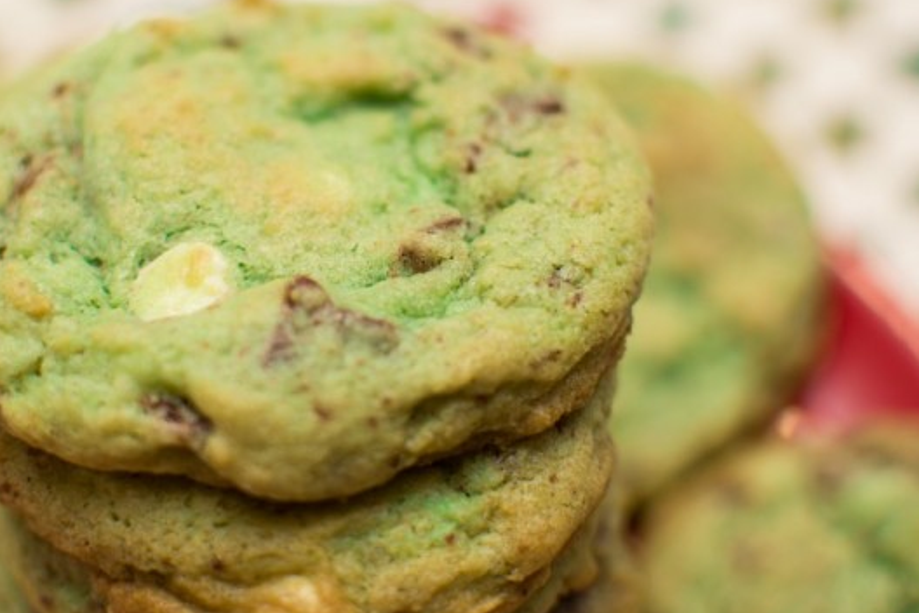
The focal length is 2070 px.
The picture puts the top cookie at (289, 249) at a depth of 19.6 cm.
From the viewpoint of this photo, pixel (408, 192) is 20.5 cm away.
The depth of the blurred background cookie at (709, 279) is 27.8 cm.
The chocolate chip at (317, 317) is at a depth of 18.7 cm.
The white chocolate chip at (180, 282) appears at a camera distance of 19.4 cm.
